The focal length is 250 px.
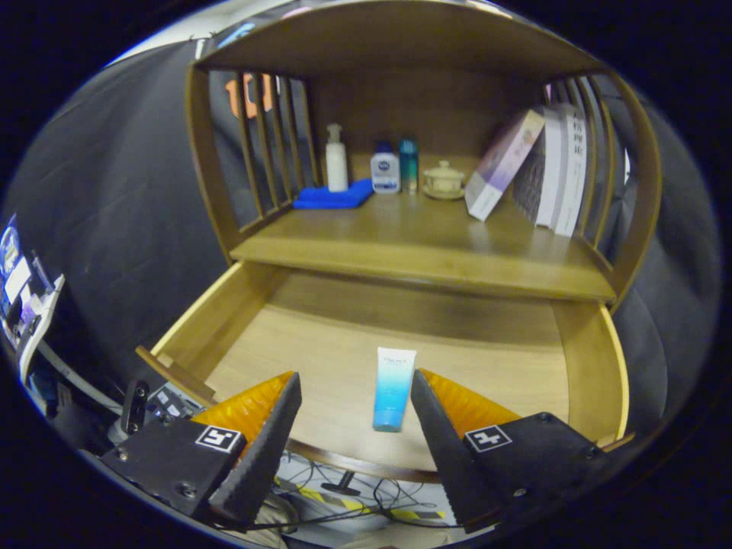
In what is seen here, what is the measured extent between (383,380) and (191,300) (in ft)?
4.201

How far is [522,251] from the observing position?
10.49 inches

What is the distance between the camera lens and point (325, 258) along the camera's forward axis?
0.288 metres

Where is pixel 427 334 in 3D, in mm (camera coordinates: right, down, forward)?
(83, 92, 315)

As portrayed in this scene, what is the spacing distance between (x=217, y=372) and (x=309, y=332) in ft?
0.518

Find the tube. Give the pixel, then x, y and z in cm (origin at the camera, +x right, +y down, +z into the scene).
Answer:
[394, 389], at (3.0, 13.6, 22.7)

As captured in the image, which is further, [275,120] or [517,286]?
[275,120]

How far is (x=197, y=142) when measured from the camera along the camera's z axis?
8.70 inches

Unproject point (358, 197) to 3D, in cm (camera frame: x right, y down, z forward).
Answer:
(-1.3, -16.8, 44.4)

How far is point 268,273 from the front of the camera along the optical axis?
39.2cm

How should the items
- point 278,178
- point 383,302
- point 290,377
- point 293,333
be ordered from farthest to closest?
point 278,178, point 383,302, point 293,333, point 290,377

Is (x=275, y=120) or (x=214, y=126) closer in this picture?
(x=275, y=120)

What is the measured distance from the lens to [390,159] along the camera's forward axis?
445 millimetres

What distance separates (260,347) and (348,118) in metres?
0.545

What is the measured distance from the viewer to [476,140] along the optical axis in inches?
15.46

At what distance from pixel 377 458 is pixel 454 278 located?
0.750 feet

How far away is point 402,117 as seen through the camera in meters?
0.407

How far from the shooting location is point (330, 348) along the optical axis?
1.020ft
